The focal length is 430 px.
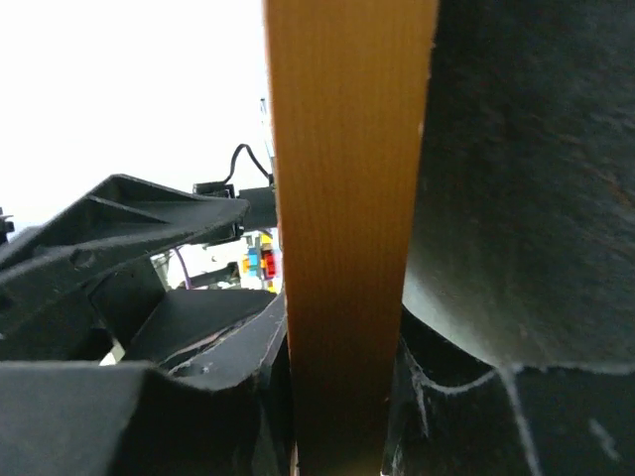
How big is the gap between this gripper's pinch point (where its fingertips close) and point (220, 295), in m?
0.143

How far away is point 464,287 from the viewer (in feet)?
0.492

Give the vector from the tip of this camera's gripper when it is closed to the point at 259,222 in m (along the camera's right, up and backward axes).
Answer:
(-0.091, 0.040, -0.484)

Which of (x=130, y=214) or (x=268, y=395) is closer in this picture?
(x=268, y=395)

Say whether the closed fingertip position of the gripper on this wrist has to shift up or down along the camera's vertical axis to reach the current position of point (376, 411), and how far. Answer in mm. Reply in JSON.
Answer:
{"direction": "down", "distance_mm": 23}

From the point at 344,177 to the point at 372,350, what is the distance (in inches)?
1.55

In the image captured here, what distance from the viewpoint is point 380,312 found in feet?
0.271

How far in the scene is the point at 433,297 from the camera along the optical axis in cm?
17.8

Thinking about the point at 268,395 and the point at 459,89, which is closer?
the point at 268,395

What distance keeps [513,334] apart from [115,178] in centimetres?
21.3

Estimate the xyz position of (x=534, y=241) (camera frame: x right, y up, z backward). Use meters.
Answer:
(0.057, -0.001, -0.110)

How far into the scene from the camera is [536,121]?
0.103 meters

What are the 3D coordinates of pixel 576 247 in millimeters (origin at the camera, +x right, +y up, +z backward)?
(60, -2, -95)

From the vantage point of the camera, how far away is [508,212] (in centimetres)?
11.9

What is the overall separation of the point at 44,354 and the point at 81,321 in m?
0.025

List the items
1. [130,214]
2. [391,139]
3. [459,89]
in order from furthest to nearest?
[130,214]
[459,89]
[391,139]

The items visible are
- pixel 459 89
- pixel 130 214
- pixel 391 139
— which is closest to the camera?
pixel 391 139

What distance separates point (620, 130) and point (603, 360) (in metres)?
0.050

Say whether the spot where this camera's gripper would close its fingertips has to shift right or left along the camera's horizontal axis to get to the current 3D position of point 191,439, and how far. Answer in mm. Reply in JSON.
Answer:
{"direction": "left", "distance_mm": 22}

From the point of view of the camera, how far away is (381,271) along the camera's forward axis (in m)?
0.077

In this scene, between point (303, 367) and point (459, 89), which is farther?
point (459, 89)

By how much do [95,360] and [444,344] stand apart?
215 mm

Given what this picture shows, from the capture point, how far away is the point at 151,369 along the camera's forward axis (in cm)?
4.1

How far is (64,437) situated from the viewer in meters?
0.032

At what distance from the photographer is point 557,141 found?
0.097 metres

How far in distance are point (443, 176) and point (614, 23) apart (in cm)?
7.9

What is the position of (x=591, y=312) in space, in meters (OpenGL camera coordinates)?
(0.062, -0.017, -0.093)
